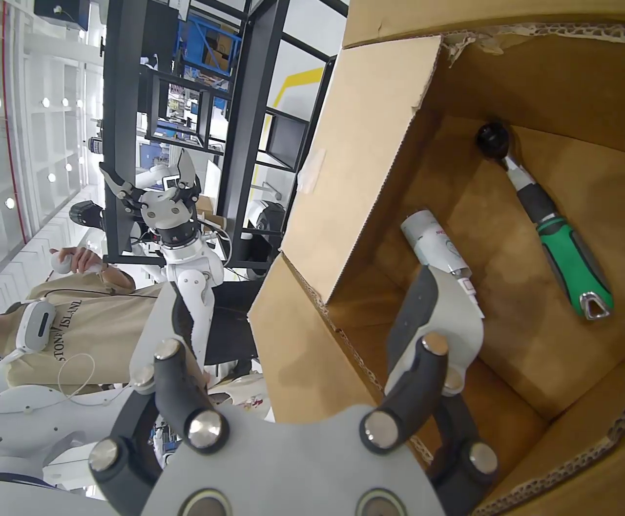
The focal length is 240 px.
[request] Give the depth of the green-handled ratchet driver at <561, 245> relative to the camera. No need to be exact. Answer in a sentence.
[reply] In camera coordinates, the green-handled ratchet driver at <561, 245> has a depth of 0.18 m.
[request] Is the spot at <522, 449> nearer the camera than the spot at <502, 205> is? Return a boolean.
[reply] True
[request] From the viewpoint of this shot, is the open brown cardboard box at <512, 382> under 0.1 m away? Return a boolean.
[reply] False
[request] What's the range from the camera to the white cylindrical tube at <432, 241>? No need to be exact. Answer in a sentence.
[reply] Relative to the camera, the white cylindrical tube at <432, 241> sits at a depth of 0.27 m.
[request] What's the camera depth reading for the spot at <553, 277>? No need to be exact. Tell me briefly.
[reply] The depth of the spot at <553, 277> is 0.19 m.
[request] the spot at <198, 379> or the spot at <374, 434> nearer to camera
Answer in a sentence.
[reply] Comparing the spot at <198, 379> and the spot at <374, 434>, the smaller distance from the camera belongs to the spot at <374, 434>.
